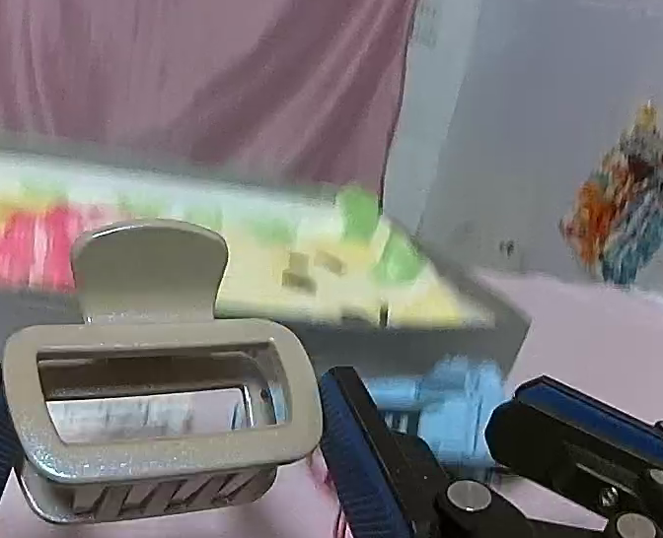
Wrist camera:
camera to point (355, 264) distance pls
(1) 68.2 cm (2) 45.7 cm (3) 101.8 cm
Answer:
2
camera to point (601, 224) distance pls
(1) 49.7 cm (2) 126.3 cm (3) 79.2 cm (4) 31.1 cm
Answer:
2
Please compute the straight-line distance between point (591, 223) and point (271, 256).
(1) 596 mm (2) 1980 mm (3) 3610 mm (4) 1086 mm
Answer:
4
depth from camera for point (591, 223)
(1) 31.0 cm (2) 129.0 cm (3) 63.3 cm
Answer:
2
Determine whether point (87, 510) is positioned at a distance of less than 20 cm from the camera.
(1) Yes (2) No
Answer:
1
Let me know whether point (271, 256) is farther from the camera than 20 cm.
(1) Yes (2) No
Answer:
1
